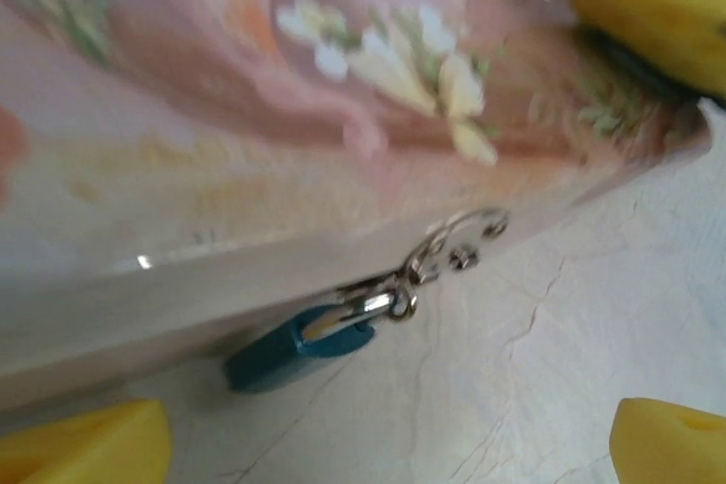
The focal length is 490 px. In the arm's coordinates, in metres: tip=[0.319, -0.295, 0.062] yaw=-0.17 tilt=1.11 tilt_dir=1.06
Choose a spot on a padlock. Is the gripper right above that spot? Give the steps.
Padlock: at (287, 346)
Where the gripper would land: (292, 455)
Gap right in the picture ≈ -0.019 m
Gap up in the picture ≈ 0.015 m
Picture right, in the arm's axes = (cos(yaw), sin(yaw)) = (cos(-0.17), sin(-0.17)) = (0.986, -0.169)
Picture up, in the arm's axes = (-sin(yaw), cos(yaw)) = (0.169, 0.986)
Move = gap right × picture right + gap up × picture up = -0.019 × (0.986, -0.169) + 0.015 × (0.169, 0.986) = (-0.016, 0.018) m
Target = tip + move = (0.319, -0.295) + (-0.016, 0.018) = (0.303, -0.277) m
Length of the move = √((-0.016)² + 0.018²) = 0.024 m
Lined up (within 0.02 m)? 0.024 ≥ 0.02, so no
